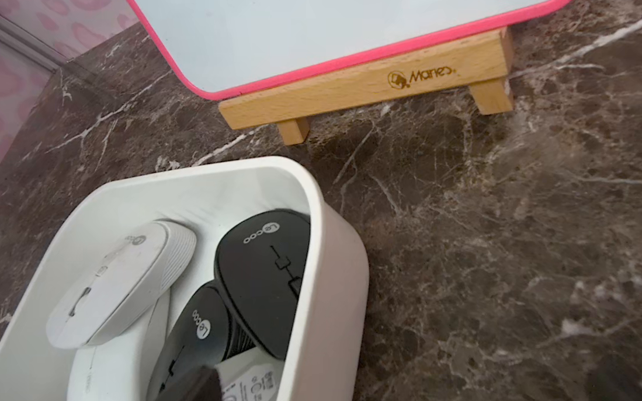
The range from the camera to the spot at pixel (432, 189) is 22.3 centimetres.
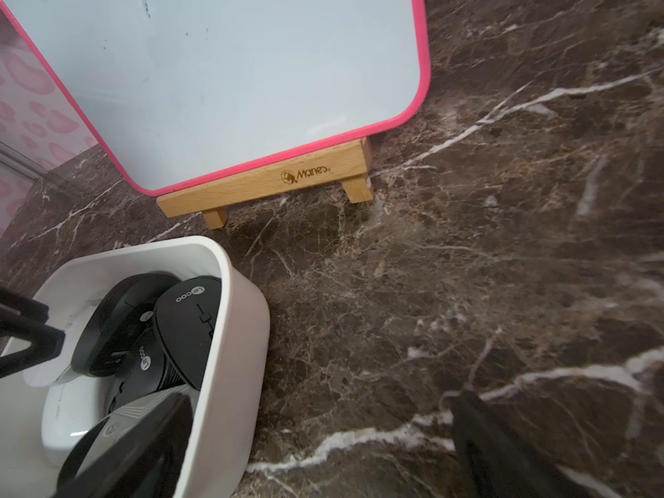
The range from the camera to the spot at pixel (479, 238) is 18.5 centimetres.
